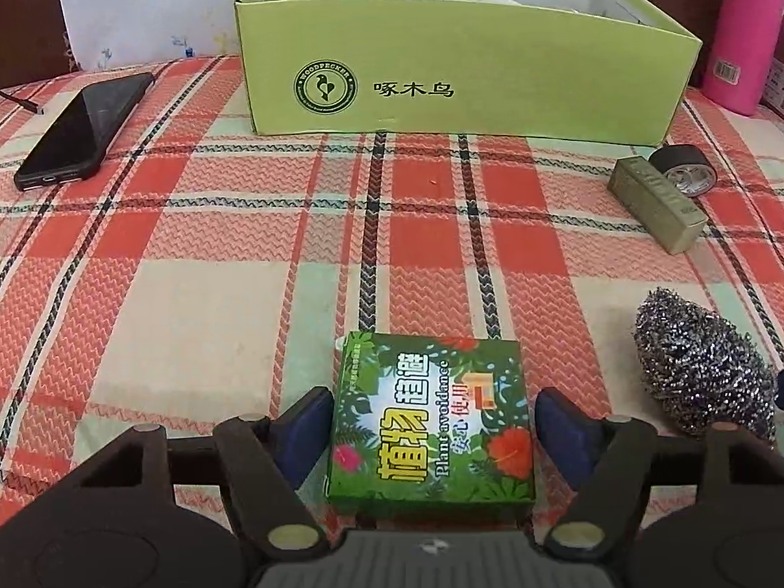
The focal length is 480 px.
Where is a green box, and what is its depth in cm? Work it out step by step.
Location: (430, 428)
Opposite edges: (333, 422), (531, 434)
Apparent span = √((531 - 333)² + (434 - 422)²) = 198 px
True span ≈ 5.8 cm
Depth = focal length · true span / apparent span = 480 · 5.8 / 198 = 14.1 cm
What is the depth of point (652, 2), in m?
0.37
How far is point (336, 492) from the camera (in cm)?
11.9
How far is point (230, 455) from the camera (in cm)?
8.0
